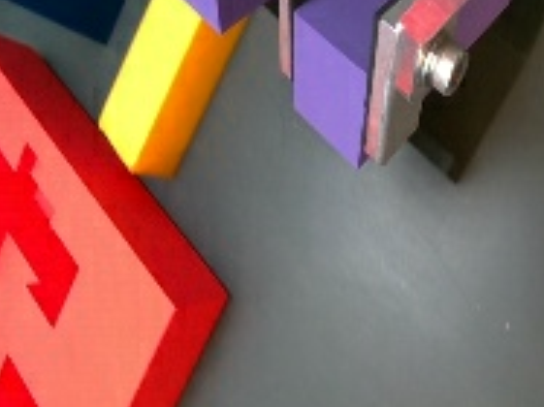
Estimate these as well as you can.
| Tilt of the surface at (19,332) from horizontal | 1 degree |
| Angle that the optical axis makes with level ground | 62 degrees |
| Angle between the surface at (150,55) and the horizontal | 0 degrees |
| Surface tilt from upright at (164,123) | 1 degree |
